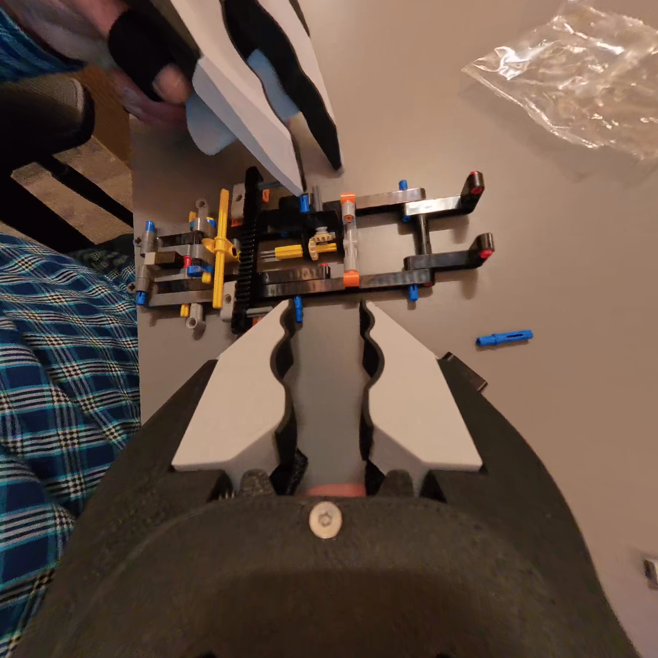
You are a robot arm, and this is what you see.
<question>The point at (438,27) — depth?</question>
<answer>19.2 centimeters</answer>
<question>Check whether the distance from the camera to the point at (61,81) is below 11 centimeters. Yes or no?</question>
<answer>No</answer>
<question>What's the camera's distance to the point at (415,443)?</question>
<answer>6.7 centimeters</answer>
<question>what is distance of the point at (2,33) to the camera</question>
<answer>15.8 centimeters</answer>
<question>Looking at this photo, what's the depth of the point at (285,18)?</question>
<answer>14.4 centimeters</answer>
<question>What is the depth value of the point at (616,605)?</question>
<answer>10.8 centimeters</answer>
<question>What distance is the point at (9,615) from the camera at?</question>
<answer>9.6 centimeters</answer>
